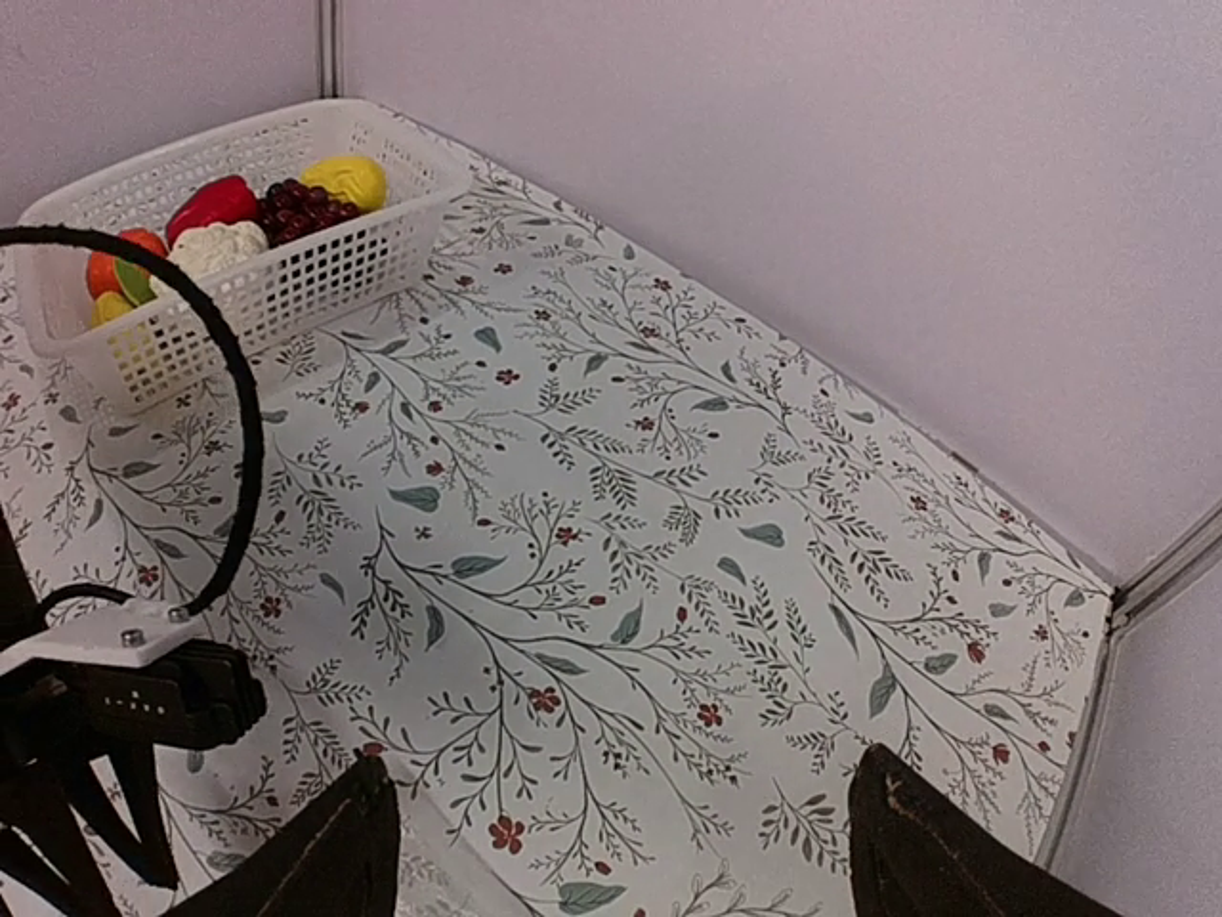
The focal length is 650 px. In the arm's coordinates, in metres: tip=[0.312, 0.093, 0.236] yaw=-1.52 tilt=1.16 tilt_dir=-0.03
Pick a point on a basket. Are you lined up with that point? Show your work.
Basket: pixel (146, 354)
Where the gripper would land if lowered vertically: (534, 876)
Gap right in the picture ≈ -0.281 m
Gap up in the picture ≈ 0.260 m
Picture right, in the arm's axes = (cos(yaw), sin(yaw)) = (cos(-1.52), sin(-1.52)) = (0.051, -0.999)
Picture up, in the arm's axes = (-sin(yaw), cos(yaw)) = (0.999, 0.051)
Move = gap right · picture right + gap up · picture up = -0.281 · (0.051, -0.999) + 0.260 · (0.999, 0.051) = (0.245, 0.294) m
New position = tip + move = (0.312, 0.093) + (0.245, 0.294) = (0.557, 0.387) m
Length of the move = √(0.245² + 0.294²) = 0.383 m
Lined up (within 0.02 m)? 0.383 ≥ 0.02, so no
